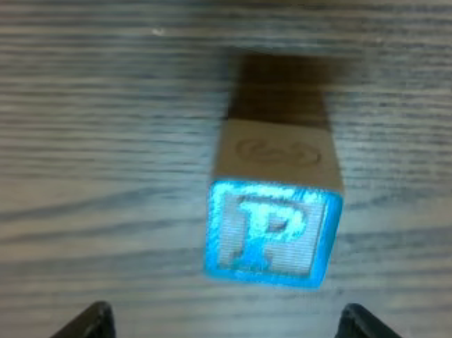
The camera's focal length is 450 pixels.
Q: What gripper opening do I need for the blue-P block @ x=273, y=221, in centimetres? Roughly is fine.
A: 3 cm
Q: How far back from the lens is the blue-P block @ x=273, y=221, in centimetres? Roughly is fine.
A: 10 cm
